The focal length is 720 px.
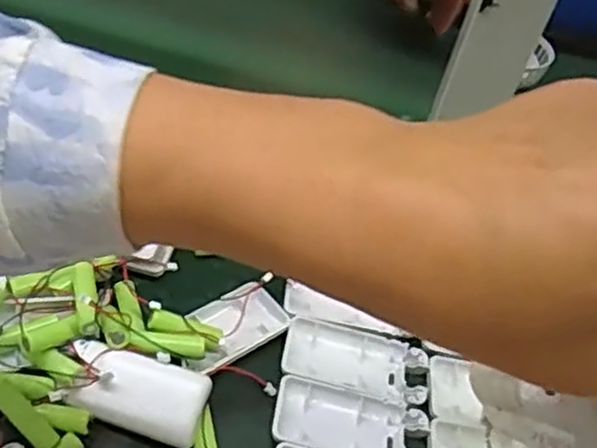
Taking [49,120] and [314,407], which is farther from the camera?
[314,407]

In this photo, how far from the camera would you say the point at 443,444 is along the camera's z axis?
468 mm

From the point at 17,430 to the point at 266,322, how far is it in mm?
175

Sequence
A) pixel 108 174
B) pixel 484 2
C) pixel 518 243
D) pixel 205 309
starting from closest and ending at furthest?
pixel 518 243
pixel 108 174
pixel 484 2
pixel 205 309

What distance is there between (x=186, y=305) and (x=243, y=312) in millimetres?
40

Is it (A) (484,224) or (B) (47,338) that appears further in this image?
(B) (47,338)

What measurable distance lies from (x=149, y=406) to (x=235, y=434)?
6.0cm

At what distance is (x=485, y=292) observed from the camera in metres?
0.179

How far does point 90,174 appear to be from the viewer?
19.8cm

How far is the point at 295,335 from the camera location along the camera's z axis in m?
0.500

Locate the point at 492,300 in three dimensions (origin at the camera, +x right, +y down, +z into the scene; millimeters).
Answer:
(46, 18, 179)

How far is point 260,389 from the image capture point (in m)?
0.474

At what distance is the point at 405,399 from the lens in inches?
18.85

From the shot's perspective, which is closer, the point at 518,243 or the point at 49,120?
the point at 518,243

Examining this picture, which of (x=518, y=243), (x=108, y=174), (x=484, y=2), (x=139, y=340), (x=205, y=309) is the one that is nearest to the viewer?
(x=518, y=243)

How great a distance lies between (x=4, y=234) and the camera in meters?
0.207

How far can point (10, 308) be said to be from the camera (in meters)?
0.454

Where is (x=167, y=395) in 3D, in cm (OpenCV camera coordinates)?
(-7.9, 10.4, 43.4)

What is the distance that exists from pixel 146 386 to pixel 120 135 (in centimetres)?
27.3

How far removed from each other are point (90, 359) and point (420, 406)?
0.212 m

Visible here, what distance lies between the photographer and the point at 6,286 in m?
0.460

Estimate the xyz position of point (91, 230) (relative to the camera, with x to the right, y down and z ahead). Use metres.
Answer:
(-0.061, 0.002, 0.207)

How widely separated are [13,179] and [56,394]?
26.9 centimetres
